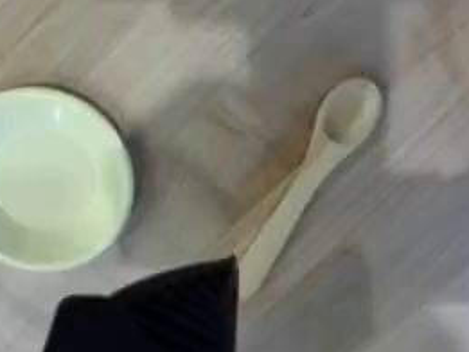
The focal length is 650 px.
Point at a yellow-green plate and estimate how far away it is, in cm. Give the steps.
Location: (36, 166)
Edges: (39, 88), (39, 270)
Size in pixels = 270 - 88 = 182 px
Real size: about 7.9 cm
Depth = focal length * real size / size in pixels = 650 * 7.9 / 182 = 28.2 cm
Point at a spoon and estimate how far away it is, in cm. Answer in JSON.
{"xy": [347, 115], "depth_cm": 28.4}
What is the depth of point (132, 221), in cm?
29.7
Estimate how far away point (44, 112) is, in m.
0.275
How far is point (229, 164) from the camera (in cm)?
29.2
